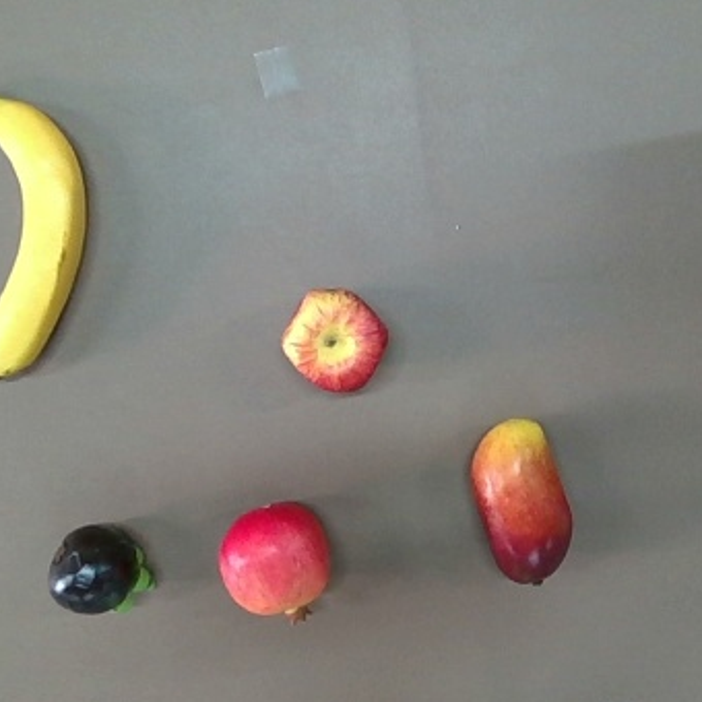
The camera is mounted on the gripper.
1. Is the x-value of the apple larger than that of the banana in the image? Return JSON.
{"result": "yes"}
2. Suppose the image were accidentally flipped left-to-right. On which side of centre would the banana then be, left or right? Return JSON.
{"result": "right"}
